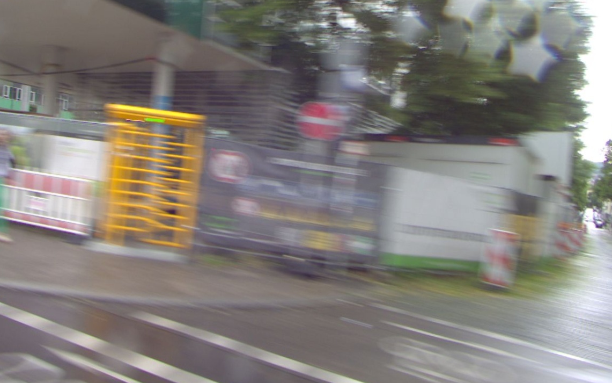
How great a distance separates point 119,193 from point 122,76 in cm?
1170

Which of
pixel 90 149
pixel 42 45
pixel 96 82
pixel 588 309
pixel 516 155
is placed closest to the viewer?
pixel 90 149

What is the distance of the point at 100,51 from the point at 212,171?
8.77 metres

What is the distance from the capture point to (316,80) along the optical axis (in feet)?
37.8

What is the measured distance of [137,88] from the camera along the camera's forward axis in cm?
2253

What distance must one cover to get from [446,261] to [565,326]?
261 cm

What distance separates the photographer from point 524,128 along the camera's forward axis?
17.8 m

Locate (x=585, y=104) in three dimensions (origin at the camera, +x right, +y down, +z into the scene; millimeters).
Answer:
(9714, -2954, 20285)

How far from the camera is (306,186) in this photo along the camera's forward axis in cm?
937

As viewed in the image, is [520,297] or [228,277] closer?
[228,277]

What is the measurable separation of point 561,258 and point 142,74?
1636 cm

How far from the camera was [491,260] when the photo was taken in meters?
11.5

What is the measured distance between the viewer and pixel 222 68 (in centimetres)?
1692

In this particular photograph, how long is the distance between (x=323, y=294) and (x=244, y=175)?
2495 mm

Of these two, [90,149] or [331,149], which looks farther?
[331,149]

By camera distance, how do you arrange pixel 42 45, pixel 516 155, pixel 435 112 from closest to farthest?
pixel 516 155, pixel 42 45, pixel 435 112

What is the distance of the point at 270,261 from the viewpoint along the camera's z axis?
9656 mm

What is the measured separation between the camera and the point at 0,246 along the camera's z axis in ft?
24.8

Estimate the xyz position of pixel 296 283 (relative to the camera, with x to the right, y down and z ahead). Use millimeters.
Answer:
(-158, 1365, 8220)

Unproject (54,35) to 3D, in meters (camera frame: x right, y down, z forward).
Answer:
(-6.99, -4.18, 13.88)

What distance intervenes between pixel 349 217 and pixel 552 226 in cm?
917

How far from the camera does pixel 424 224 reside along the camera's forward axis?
10.4 meters

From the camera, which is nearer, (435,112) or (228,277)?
(228,277)
